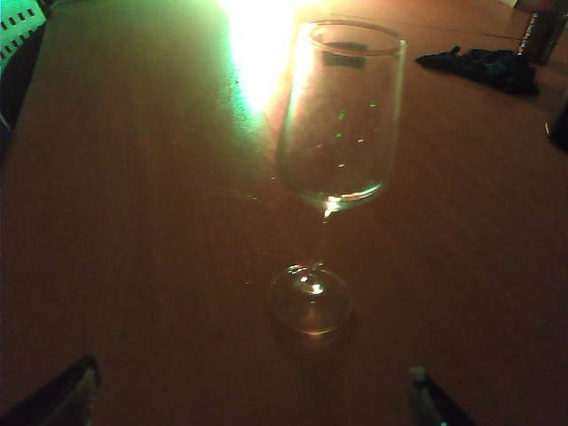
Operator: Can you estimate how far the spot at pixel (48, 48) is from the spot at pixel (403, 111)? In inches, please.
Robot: 27 inches
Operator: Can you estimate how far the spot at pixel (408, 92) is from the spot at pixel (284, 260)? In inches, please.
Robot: 19 inches
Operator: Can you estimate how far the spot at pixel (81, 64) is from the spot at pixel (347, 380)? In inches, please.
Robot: 28 inches
